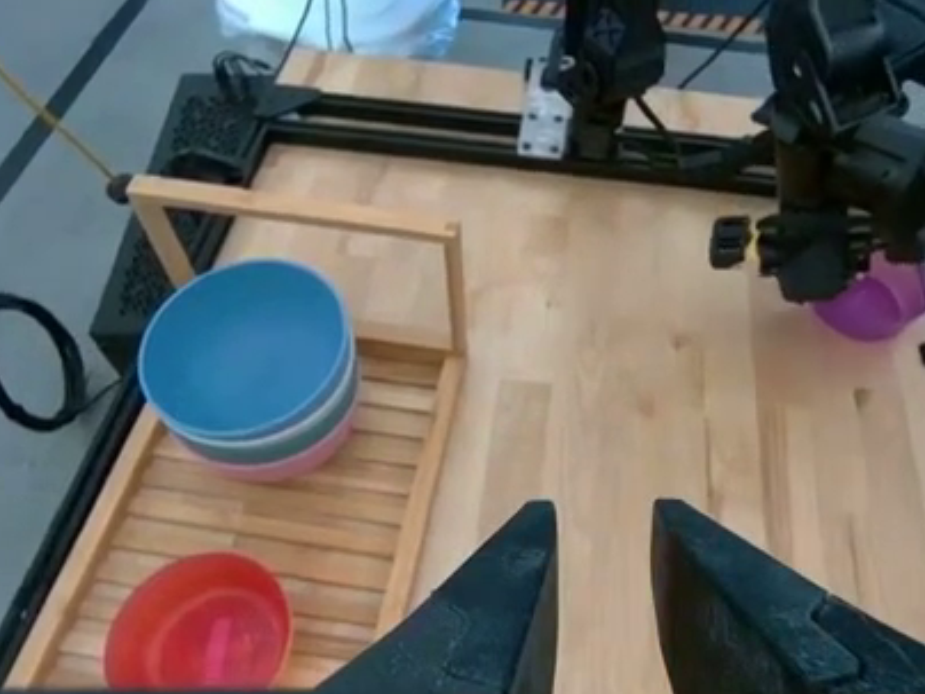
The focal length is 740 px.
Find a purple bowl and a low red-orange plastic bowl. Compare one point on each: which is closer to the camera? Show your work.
Purple bowl: pixel (889, 294), depth ≈ 75.4 cm
Low red-orange plastic bowl: pixel (202, 624), depth ≈ 52.9 cm
Depths: 52.9 < 75.4
Closer: low red-orange plastic bowl
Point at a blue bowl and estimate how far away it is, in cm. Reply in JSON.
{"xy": [248, 337], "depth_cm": 57.7}
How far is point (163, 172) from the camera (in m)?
0.78
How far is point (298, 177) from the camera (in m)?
0.81
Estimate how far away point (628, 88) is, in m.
0.74
